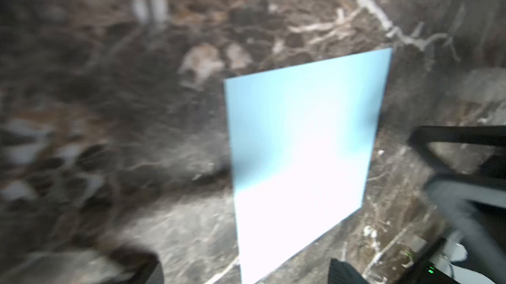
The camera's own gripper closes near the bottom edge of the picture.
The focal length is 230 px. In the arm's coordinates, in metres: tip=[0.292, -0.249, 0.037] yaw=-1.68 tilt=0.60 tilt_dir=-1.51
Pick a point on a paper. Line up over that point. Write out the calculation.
Paper: at (304, 157)
Spot straight below the gripper: (221, 240)
Offset right in the picture: about 0.054 m
Offset up in the picture: about 0.029 m
Picture right, in the arm's axes = (cos(yaw), sin(yaw)) = (cos(-1.68), sin(-1.68)) = (-0.109, -0.994)
Picture up, in the arm's axes = (-sin(yaw), cos(yaw)) = (0.994, -0.109)
Move = offset right * picture right + offset up * picture up = 0.054 * (-0.109, -0.994) + 0.029 * (0.994, -0.109) = (0.023, -0.057) m
Goal = tip + move = (0.292, -0.249) + (0.023, -0.057) = (0.315, -0.306) m
Length of the move = sqrt(0.023^2 + (-0.057)^2) = 0.061 m
Already lined up (within 0.02 m)? 0.061 >= 0.02, so no
